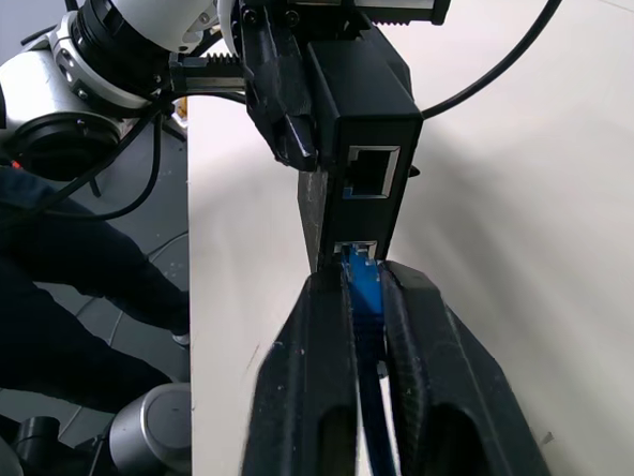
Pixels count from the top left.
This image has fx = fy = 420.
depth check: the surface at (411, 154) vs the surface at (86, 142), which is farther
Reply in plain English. The surface at (86, 142) lies farther out.
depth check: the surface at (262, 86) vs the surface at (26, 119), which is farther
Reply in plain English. The surface at (26, 119) lies farther out.
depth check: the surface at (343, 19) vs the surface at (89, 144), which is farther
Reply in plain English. The surface at (89, 144) lies farther out.
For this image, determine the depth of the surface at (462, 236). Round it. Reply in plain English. Approximately 24 centimeters.
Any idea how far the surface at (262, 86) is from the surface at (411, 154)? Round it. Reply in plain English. I'd say 4 centimeters.
